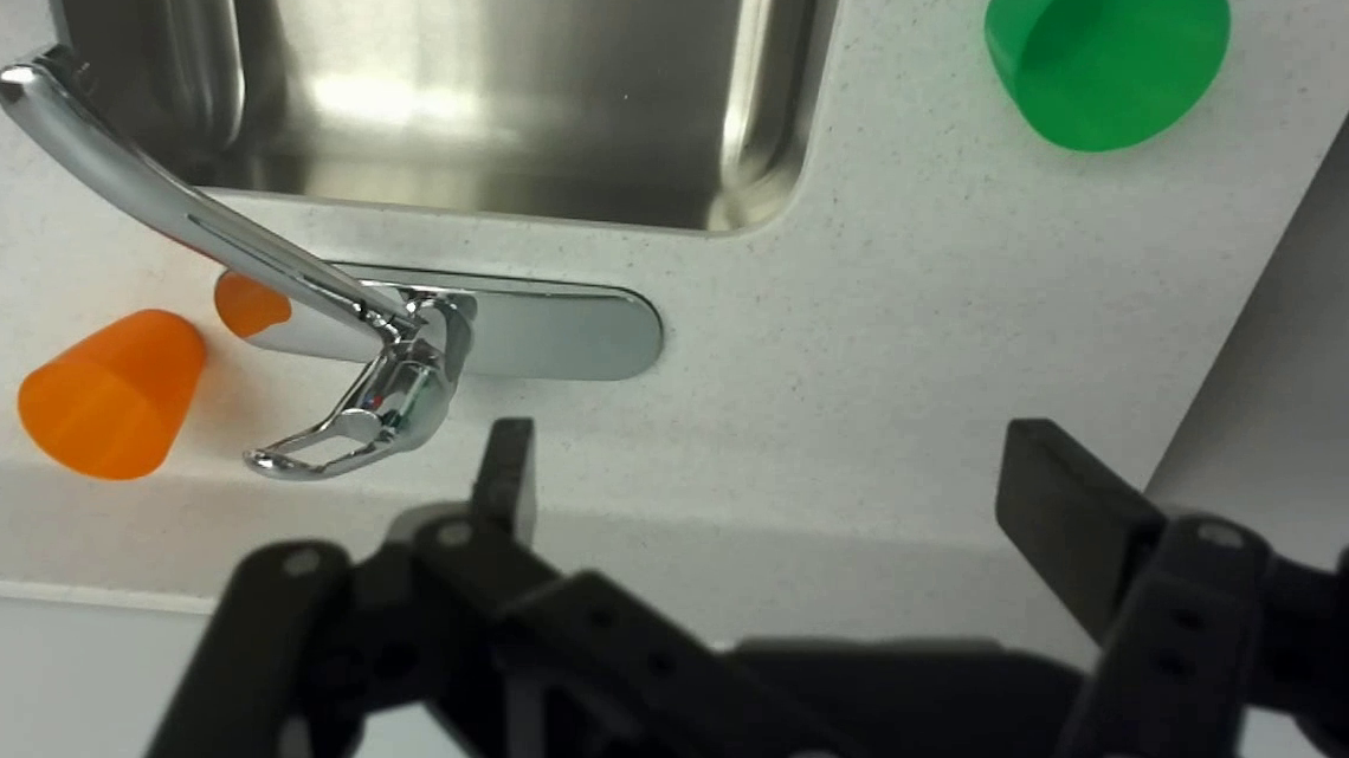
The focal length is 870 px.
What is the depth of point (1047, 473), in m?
0.14
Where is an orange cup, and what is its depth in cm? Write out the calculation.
Location: (104, 401)
Edge pixels: (84, 339), (163, 459)
Apparent span = √((163 − 84)² + (459 − 339)²) = 144 px
Physical span ≈ 7.4 cm
Distance from the camera = focal length × physical span / apparent span = 870 × 7.4 / 144 = 44.7 cm
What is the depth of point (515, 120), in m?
0.59
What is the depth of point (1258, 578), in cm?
10.6
